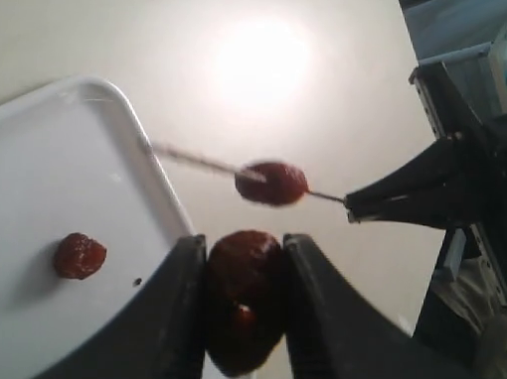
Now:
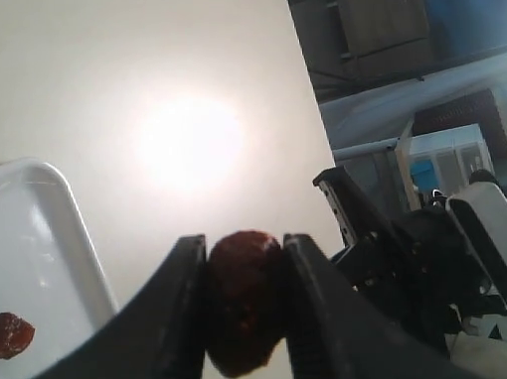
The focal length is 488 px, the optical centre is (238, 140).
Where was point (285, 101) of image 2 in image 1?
[364, 4]
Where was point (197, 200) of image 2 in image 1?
[269, 116]
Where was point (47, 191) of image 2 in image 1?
[107, 109]
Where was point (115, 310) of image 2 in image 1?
[189, 229]
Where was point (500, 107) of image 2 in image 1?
out of view
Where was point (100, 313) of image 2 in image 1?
[174, 232]
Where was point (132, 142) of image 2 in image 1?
[195, 54]
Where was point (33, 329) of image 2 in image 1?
[105, 250]
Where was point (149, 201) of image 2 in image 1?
[218, 118]
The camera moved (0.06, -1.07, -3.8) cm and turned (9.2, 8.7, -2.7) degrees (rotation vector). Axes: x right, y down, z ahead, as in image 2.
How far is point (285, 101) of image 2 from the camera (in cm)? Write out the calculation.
Same point in image 1: (364, 4)
Lens distortion: small
With the camera's turn undone = (364, 4) rotated by (-9.2, -8.7, 2.7) degrees = (289, 92)
Parallax in y = 92 - 101 = -9 px, too small to triangulate
Estimated depth ≈ 78.9 cm
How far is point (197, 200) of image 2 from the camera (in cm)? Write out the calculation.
Same point in image 1: (269, 116)
Lens distortion: small
With the camera's turn undone = (269, 116) rotated by (-9.2, -8.7, 2.7) degrees = (194, 194)
Parallax in y = 194 - 200 = -6 px, too small to triangulate
Estimated depth ≈ 49.3 cm
